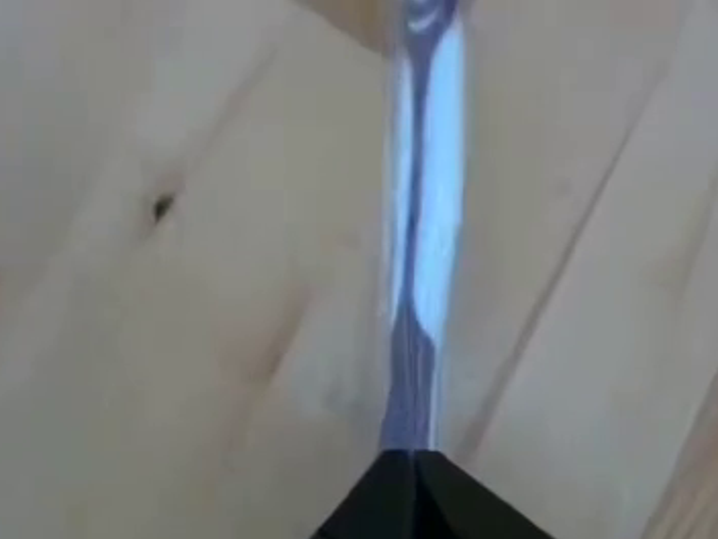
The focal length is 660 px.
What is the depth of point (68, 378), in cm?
12.1
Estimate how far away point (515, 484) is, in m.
0.138
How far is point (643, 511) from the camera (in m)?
0.143
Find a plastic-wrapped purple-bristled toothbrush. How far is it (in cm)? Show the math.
Location: (427, 166)
Opposite edges: (392, 220), (460, 223)
Apparent size = √((460 - 392)² + (223 - 220)²) = 68 px
Real size ≈ 1.4 cm
Distance from the camera = focal length · real size / apparent size = 660 · 1.4 / 68 = 13.6 cm
